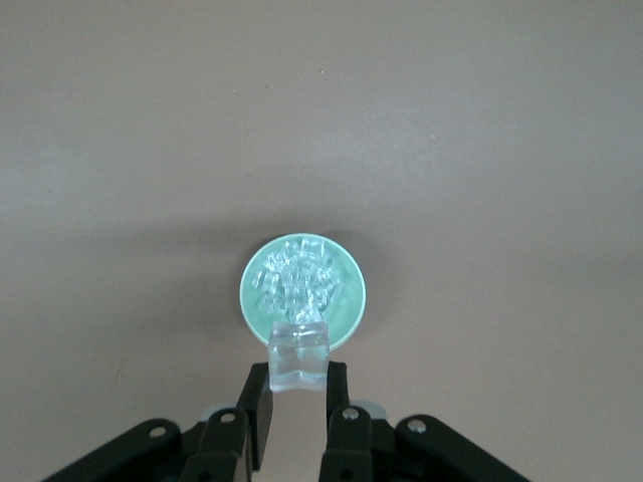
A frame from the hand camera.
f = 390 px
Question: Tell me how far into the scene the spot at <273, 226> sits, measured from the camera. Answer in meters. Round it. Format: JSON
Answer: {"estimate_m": 0.46}

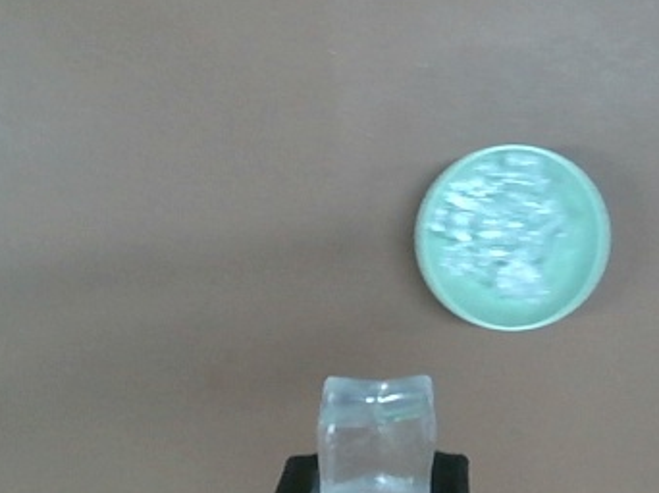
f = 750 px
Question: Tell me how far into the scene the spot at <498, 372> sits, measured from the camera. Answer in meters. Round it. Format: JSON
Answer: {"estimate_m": 0.59}

